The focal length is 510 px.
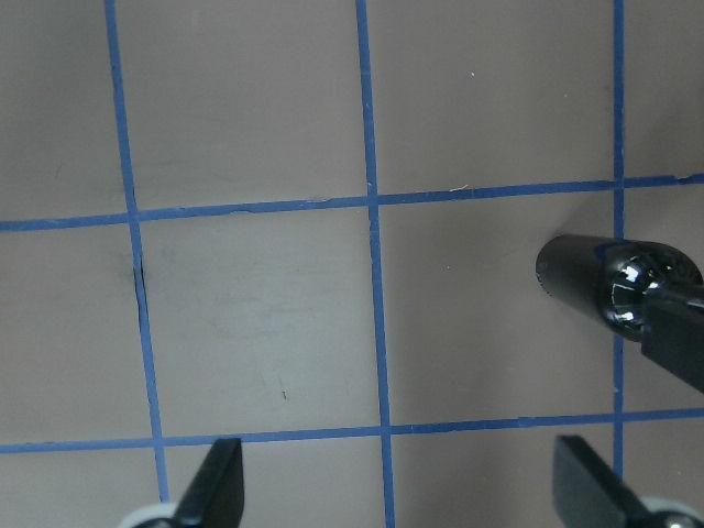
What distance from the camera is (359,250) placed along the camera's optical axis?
20.14 inches

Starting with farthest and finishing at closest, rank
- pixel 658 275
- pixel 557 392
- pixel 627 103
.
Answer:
pixel 557 392 → pixel 627 103 → pixel 658 275

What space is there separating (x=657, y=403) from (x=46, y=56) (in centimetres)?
70.4

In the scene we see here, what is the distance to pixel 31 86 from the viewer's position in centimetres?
49.8

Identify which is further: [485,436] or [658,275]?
[485,436]

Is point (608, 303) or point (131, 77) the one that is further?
point (131, 77)

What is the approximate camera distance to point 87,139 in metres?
0.503

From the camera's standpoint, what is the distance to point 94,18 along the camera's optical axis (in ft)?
1.605

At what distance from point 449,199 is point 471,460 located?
27.3 centimetres

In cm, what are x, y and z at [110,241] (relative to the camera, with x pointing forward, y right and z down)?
(51.5, -24.9, -2.2)

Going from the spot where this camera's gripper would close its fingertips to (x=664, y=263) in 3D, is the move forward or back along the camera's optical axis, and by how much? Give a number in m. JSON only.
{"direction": "forward", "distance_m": 0.187}

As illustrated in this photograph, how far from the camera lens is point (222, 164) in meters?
0.504

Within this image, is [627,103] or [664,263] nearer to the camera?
[664,263]

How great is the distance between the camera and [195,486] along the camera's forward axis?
11.8cm

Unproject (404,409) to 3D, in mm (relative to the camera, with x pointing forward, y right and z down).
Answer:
(530, 49, 153)

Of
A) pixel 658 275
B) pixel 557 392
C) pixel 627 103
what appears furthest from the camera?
pixel 557 392

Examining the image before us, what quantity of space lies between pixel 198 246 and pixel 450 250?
0.832ft

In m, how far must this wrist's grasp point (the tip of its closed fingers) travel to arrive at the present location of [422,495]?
0.428

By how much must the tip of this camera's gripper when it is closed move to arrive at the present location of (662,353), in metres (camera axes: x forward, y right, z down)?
(0.171, 0.188, 0.001)

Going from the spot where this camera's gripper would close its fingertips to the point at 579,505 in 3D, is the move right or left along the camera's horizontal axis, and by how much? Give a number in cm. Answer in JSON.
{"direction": "right", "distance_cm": 4.5}

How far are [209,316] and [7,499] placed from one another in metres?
0.309

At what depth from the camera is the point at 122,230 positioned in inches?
20.21

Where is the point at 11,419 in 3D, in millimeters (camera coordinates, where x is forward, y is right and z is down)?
(540, -368, 167)

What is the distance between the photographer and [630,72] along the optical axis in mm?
486

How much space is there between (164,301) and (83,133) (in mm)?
185

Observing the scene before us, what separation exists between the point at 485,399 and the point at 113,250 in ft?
1.346

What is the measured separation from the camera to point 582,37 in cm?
48.4
